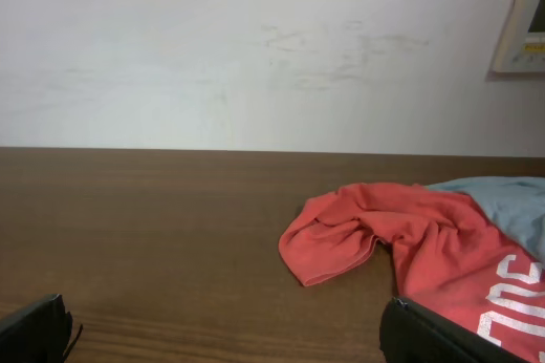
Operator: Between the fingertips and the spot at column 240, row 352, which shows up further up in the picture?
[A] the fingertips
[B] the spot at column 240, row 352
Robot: A
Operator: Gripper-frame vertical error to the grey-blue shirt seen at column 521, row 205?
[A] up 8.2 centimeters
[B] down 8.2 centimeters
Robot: B
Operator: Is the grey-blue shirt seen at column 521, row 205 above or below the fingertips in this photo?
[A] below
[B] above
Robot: B
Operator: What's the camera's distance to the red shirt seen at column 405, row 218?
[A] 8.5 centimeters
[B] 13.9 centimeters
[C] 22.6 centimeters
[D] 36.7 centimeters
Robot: D
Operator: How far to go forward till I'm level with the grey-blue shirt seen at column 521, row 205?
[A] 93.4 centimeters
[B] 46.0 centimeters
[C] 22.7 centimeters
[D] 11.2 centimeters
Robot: C
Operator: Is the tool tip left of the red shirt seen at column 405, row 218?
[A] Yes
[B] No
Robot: A
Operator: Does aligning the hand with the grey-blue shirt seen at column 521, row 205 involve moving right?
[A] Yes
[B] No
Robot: A
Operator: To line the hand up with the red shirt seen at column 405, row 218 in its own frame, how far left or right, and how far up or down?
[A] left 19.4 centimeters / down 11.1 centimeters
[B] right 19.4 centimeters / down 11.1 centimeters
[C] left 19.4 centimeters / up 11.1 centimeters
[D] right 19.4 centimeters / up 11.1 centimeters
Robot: B
